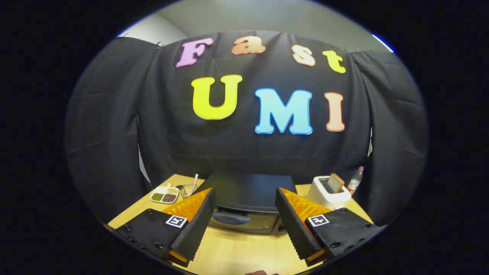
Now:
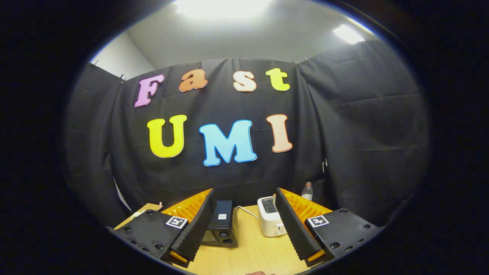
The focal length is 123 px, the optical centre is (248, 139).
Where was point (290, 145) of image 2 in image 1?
[343, 126]
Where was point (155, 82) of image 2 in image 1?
[202, 44]
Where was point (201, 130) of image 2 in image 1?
[257, 93]
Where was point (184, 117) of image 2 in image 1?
[239, 77]
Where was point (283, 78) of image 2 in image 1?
[339, 62]
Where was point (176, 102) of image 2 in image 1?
[229, 63]
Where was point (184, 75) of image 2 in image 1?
[237, 40]
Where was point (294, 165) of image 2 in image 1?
[341, 148]
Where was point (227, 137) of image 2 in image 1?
[285, 105]
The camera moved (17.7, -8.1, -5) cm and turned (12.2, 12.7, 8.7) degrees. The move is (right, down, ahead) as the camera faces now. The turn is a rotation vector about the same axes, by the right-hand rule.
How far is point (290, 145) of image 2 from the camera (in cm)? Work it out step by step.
Same point in image 1: (343, 126)
Lens distortion: too large to triangulate
Depth ≈ 86.9 cm
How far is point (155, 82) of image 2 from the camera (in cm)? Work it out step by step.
Same point in image 1: (202, 44)
Lens distortion: too large to triangulate
Depth ≈ 71.3 cm
